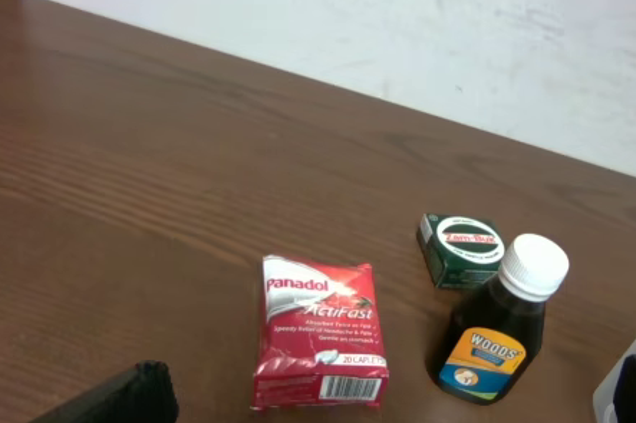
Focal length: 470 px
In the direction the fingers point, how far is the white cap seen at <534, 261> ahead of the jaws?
12.1 cm.
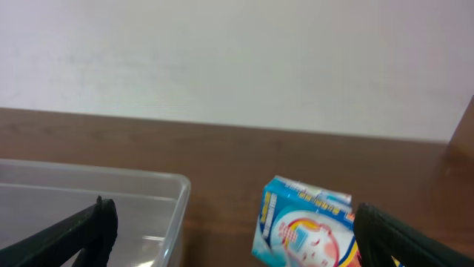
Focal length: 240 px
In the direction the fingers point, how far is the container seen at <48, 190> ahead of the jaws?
15.4 cm.
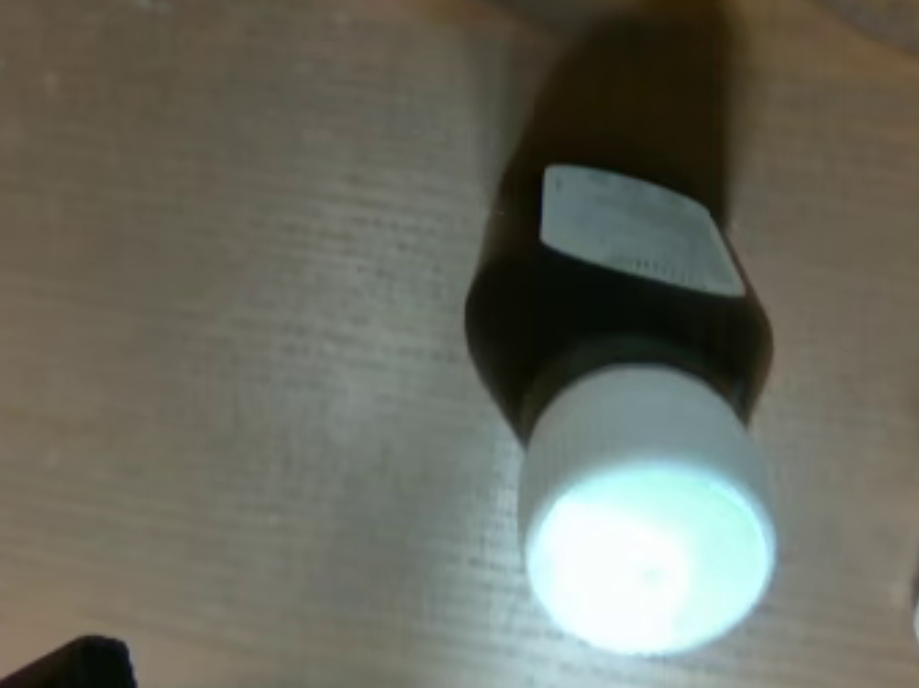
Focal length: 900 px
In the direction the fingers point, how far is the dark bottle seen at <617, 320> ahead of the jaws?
4.6 cm.
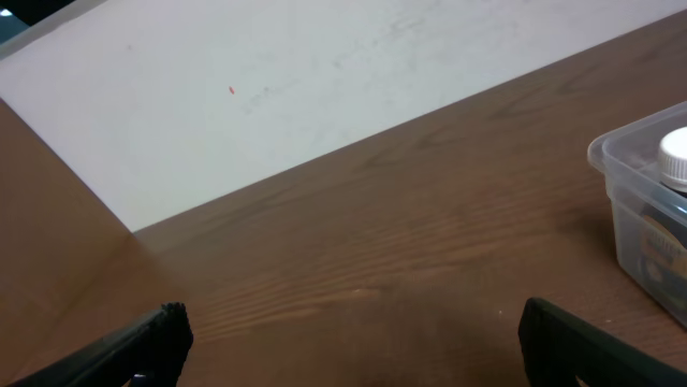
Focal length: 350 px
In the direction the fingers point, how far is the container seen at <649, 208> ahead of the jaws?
9.1 cm.
